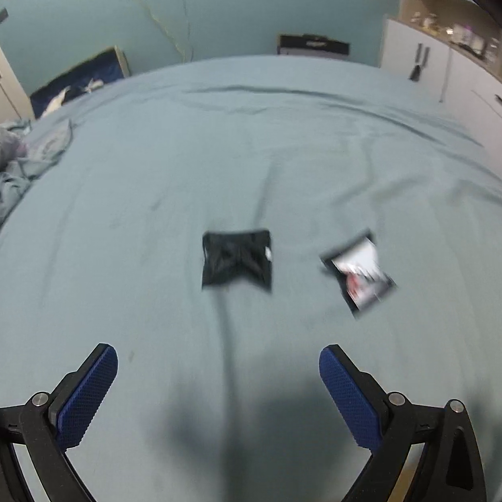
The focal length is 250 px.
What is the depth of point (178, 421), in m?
0.178
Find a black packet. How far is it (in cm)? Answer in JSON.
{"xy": [234, 255], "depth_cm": 20.7}
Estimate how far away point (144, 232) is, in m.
0.261
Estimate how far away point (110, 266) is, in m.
0.248
